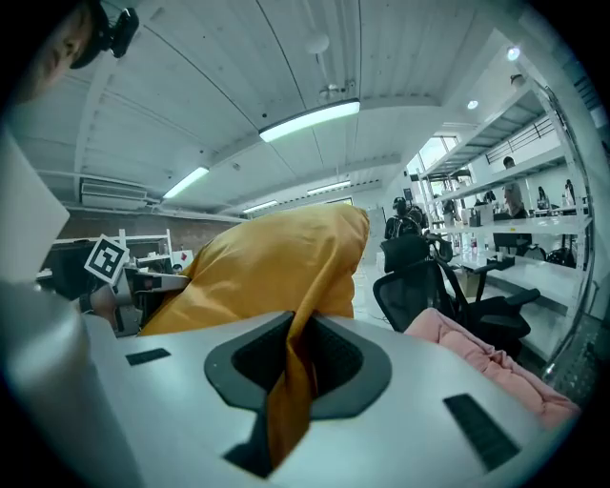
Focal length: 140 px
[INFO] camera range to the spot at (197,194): 3.1 m
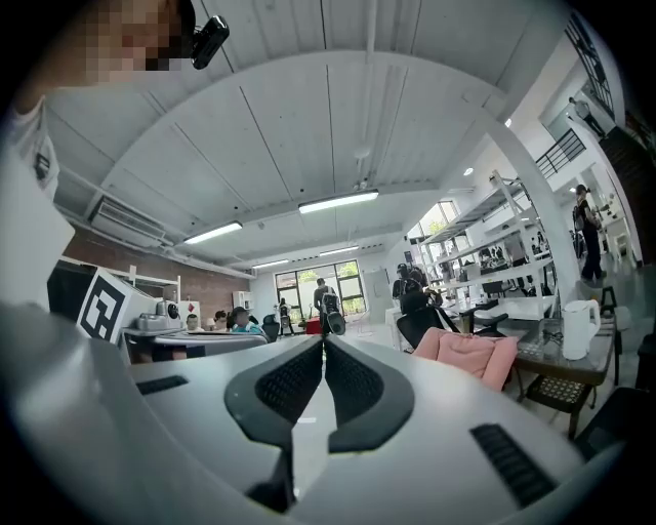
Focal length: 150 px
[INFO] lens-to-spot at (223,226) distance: 2.1 m
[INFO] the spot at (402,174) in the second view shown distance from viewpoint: 2.2 m
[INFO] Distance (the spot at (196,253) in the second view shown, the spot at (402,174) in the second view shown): 5.3 m
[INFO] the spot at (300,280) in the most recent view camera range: 5.7 m
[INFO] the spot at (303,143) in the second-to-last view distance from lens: 2.2 m
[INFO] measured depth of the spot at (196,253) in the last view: 3.6 m
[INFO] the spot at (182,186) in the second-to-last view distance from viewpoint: 1.9 m
